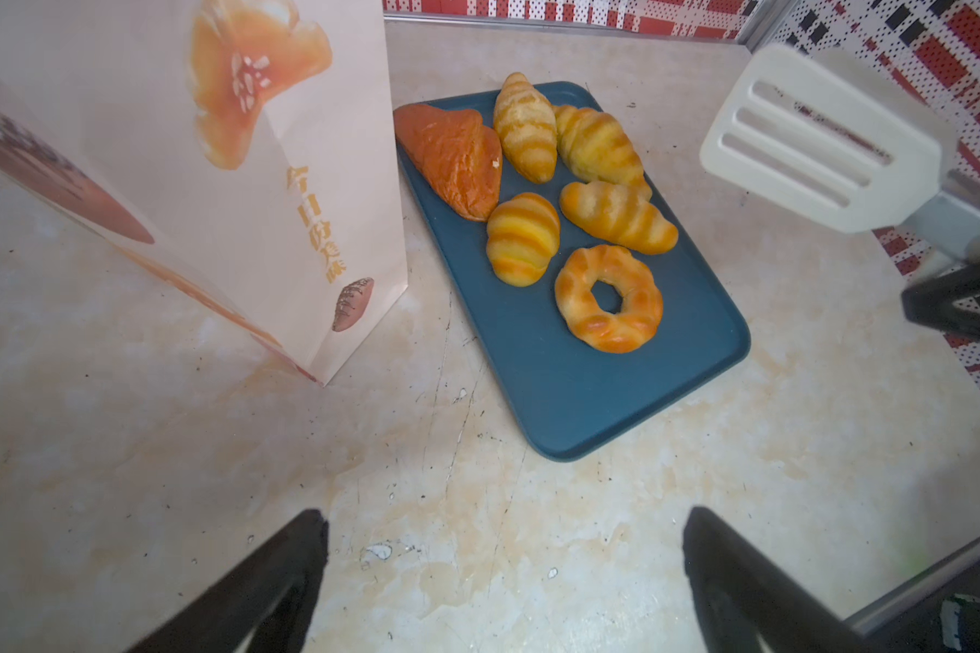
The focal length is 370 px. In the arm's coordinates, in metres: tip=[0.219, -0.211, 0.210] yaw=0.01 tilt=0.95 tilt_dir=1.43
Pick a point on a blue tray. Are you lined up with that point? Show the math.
Blue tray: pixel (568, 389)
Where the gripper would land, going straight down: (445, 524)
Offset right in the image ≈ 0.101 m
Offset up in the image ≈ 0.098 m
Image right, in the arm's axes = (cos(yaw), sin(yaw)) = (cos(0.01), sin(0.01)) = (1.000, 0.010)
Image up, in the arm's axes = (-sin(yaw), cos(yaw)) = (-0.010, 1.000)
Move = offset right × image right + offset up × image up = 0.101 × (1.000, 0.010) + 0.098 × (-0.010, 1.000) = (0.100, 0.099) m
New position = tip + move = (0.219, -0.211) + (0.100, 0.099) = (0.319, -0.112) m
Distance to move = √(0.100² + 0.099²) = 0.141 m
Lined up (within 0.02 m)? 0.141 ≥ 0.02, so no
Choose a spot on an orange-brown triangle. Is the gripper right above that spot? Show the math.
Orange-brown triangle: pixel (451, 160)
Where the gripper would land, going straight down: (445, 524)
Offset right in the image ≈ -0.015 m
Offset up in the image ≈ 0.282 m
Image right, in the arm's axes = (cos(yaw), sin(yaw)) = (cos(0.01), sin(0.01)) = (1.000, 0.010)
Image up, in the arm's axes = (-sin(yaw), cos(yaw)) = (-0.010, 1.000)
Move = offset right × image right + offset up × image up = -0.015 × (1.000, 0.010) + 0.282 × (-0.010, 1.000) = (-0.018, 0.282) m
New position = tip + move = (0.219, -0.211) + (-0.018, 0.282) = (0.201, 0.071) m
Distance to move = √((-0.018)² + 0.282²) = 0.283 m
Lined up (within 0.02 m)? 0.283 ≥ 0.02, so no
